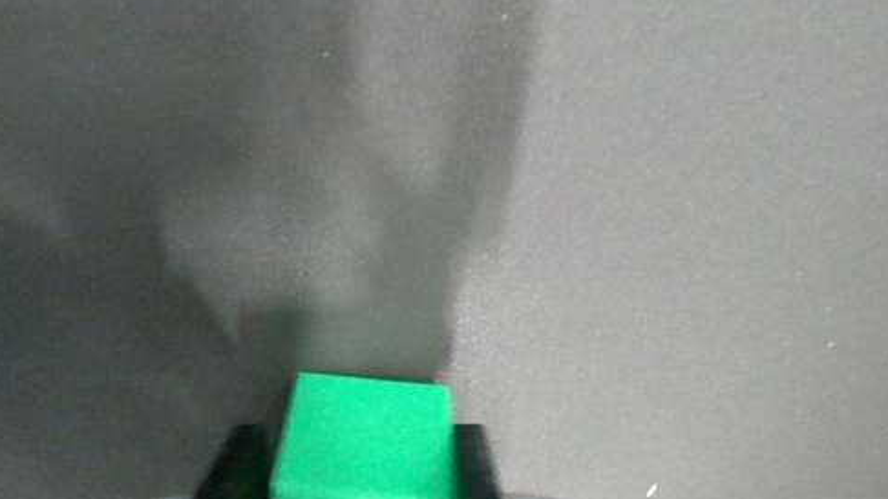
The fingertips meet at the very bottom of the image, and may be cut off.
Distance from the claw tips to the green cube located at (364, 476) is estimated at 34 millimeters.
